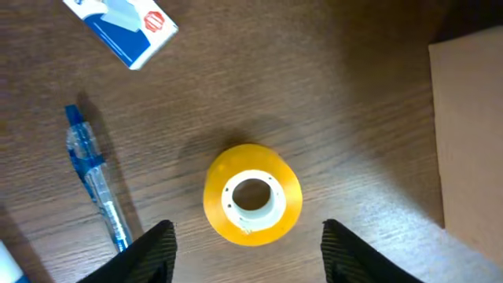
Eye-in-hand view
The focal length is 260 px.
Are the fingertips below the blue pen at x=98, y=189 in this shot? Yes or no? Yes.
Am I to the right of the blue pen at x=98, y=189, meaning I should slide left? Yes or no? Yes.
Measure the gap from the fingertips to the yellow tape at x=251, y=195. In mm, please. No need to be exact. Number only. 63
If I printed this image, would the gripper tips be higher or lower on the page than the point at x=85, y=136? Lower.
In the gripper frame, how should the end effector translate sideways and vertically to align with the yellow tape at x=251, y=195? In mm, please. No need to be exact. 1 right, 27 down
